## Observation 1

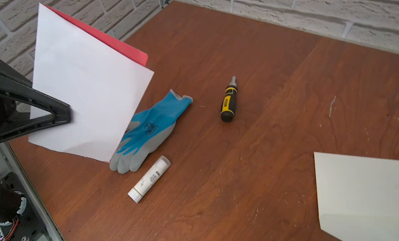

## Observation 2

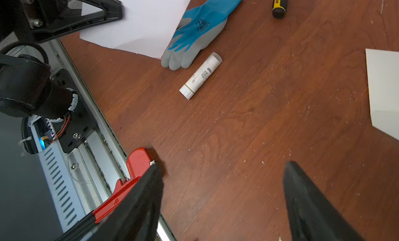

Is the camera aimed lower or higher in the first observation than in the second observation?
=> higher
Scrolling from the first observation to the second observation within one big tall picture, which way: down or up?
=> down
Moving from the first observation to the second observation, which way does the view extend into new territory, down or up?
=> down
